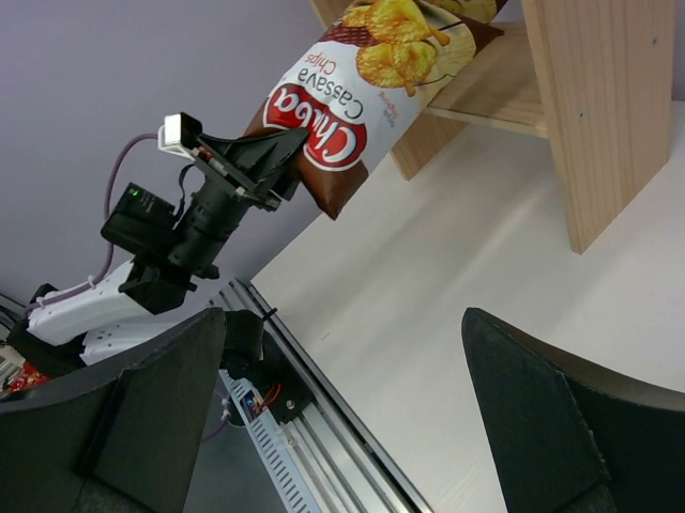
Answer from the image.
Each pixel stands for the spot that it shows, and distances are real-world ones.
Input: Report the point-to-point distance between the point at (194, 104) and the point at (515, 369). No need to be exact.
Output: approx. 0.79 metres
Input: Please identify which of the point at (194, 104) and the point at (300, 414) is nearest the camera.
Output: the point at (300, 414)
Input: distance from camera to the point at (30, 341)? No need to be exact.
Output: approx. 0.54 metres
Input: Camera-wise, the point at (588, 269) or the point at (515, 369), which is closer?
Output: the point at (515, 369)
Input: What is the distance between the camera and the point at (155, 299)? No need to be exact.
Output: approx. 0.50 metres
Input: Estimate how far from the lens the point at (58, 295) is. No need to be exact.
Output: approx. 0.54 metres
